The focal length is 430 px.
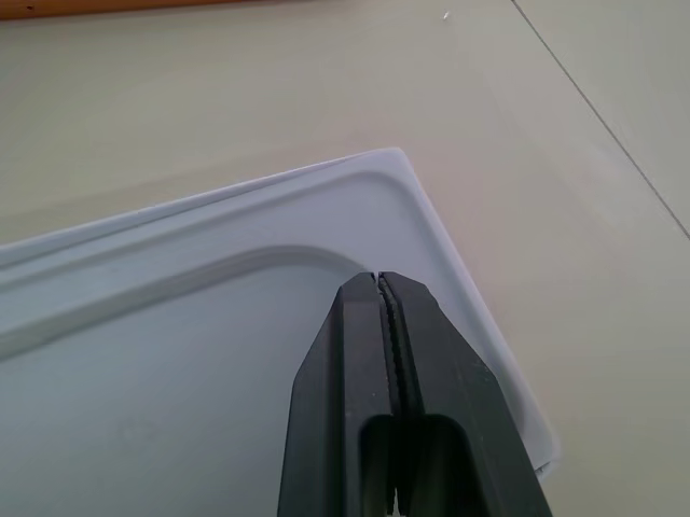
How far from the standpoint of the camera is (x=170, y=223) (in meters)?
0.11

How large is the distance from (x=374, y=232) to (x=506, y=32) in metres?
0.15

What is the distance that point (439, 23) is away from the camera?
0.19 metres

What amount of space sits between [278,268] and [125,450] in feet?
0.17

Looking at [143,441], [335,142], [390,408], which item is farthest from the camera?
[335,142]

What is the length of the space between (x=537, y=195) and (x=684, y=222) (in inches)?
2.82

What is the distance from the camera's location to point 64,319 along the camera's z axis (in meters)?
0.09

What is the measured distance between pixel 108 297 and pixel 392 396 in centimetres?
6.9

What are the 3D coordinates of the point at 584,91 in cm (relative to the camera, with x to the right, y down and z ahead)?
(11.6, -7.9, 19.9)

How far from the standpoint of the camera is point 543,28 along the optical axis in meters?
0.21

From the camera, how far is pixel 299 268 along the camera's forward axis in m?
0.11

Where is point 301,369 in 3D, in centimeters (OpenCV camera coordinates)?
(-0.6, 1.8, 6.7)

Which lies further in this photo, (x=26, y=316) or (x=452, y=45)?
(x=452, y=45)

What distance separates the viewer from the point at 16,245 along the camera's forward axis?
100 millimetres

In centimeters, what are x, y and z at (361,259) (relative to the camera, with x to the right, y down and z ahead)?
(0.6, 0.0, 11.1)

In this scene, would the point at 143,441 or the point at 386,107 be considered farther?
the point at 386,107

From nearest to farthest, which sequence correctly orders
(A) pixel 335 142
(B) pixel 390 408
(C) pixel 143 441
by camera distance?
(B) pixel 390 408 < (C) pixel 143 441 < (A) pixel 335 142

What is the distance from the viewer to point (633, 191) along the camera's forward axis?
0.583 ft

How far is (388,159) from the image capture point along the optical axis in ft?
0.42

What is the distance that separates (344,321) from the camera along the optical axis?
71mm

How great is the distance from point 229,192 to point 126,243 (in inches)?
1.14

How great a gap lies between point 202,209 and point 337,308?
5.4 cm

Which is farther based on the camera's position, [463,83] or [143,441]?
[463,83]
